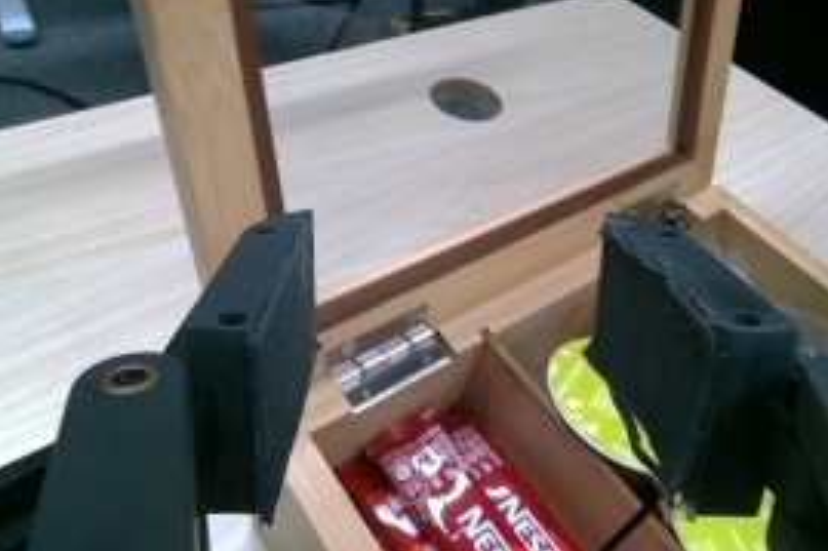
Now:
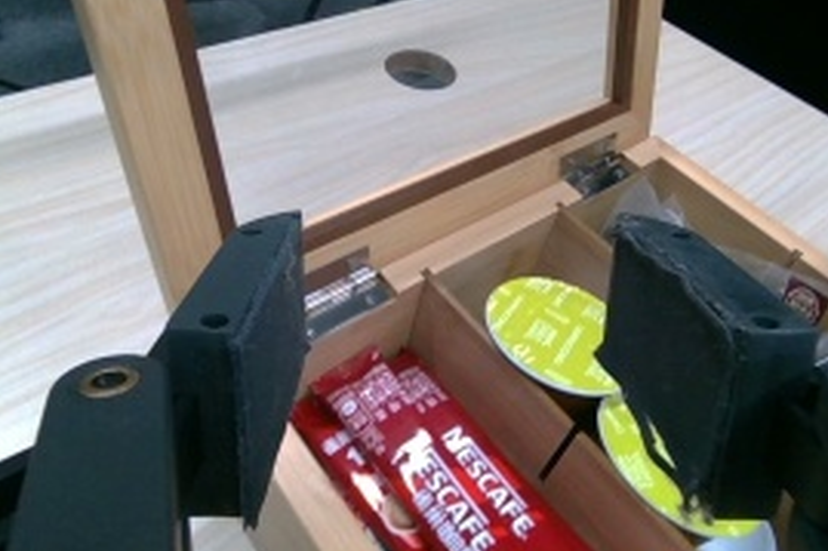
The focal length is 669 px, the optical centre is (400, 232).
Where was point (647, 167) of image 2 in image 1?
[710, 220]
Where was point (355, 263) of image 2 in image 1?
[413, 320]
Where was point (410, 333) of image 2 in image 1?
[465, 392]
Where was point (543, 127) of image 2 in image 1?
[605, 177]
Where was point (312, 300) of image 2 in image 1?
[369, 359]
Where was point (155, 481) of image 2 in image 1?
on the gripper
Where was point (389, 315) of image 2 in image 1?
[445, 375]
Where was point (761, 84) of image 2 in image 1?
[814, 121]
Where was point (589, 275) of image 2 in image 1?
hidden
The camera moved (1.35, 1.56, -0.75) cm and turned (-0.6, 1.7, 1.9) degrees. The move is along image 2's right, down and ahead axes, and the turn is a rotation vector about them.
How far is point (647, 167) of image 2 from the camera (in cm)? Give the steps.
Same point in image 1: (710, 220)
Lens distortion: small
Without the rotation = (710, 220) rotated by (0.6, -1.7, -1.9) degrees = (686, 203)
Disparity in x = 686 - 647 = 39 px
Pixels from centre = 686 - 400 = 286 px
Depth = (focal length * move right - pixels from centre * move ahead) / disparity = (669 * 1.35 - 286 * (-0.75)) / 39 = (903.15 - (-214.5)) / 39 = 1117.65 / 39 = 28.7 cm
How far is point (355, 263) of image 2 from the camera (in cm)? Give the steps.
Same point in image 1: (413, 320)
Lens distortion: small
Without the rotation = (413, 320) rotated by (0.6, -1.7, -1.9) degrees = (396, 313)
Disparity in y = 313 - 263 = 50 px
Pixels from centre = 313 - 232 = 81 px
Depth = (focal length * move down - pixels from centre * move ahead) / disparity = (669 * 1.56 - 81 * (-0.75)) / 50 = (1043.64 - (-60.75)) / 50 = 1104.39 / 50 = 22.1 cm
